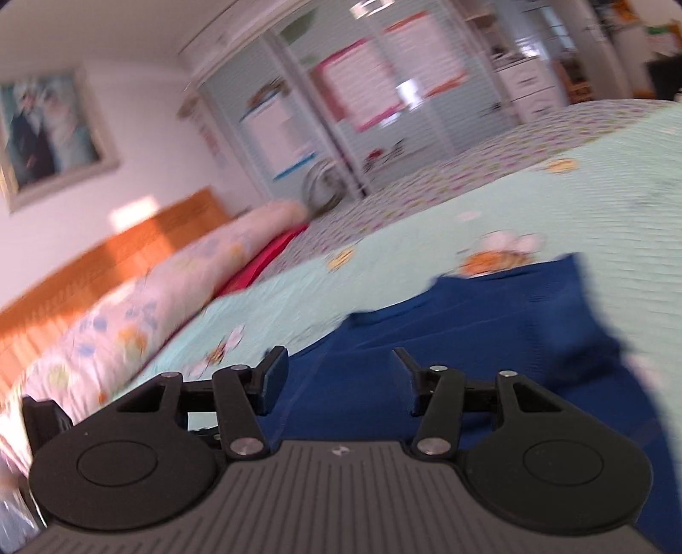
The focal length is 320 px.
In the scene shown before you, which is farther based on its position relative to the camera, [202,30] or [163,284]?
[202,30]

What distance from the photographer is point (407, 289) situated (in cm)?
47.4

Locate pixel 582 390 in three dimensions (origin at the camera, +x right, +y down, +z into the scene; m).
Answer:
(0.169, 0.079, 0.167)

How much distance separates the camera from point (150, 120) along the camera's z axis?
1688mm

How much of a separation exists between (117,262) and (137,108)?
1250mm

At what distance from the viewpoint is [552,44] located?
6.895 ft

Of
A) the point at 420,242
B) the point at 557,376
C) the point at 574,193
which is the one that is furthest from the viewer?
the point at 420,242

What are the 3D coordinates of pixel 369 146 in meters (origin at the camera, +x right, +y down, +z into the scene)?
(0.195, -0.973, 2.211)

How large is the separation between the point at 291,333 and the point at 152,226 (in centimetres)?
121.6

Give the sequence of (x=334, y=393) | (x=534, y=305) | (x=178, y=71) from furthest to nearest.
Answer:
(x=178, y=71) > (x=334, y=393) > (x=534, y=305)

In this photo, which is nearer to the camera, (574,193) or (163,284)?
(574,193)

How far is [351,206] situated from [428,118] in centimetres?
110.7

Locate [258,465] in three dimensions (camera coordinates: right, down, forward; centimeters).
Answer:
(-1.6, 3.5, 5.0)

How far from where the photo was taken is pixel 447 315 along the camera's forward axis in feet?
1.096

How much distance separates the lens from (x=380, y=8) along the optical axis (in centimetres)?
167.4

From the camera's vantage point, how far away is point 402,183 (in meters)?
1.327

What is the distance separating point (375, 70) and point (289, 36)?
746 millimetres

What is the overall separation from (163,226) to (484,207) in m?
1.457

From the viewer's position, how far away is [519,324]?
255 mm

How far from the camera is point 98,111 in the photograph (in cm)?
128.3

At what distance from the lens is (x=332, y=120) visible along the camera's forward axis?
2.175 metres

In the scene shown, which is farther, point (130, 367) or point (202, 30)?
point (202, 30)

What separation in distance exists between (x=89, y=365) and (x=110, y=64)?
2155 mm
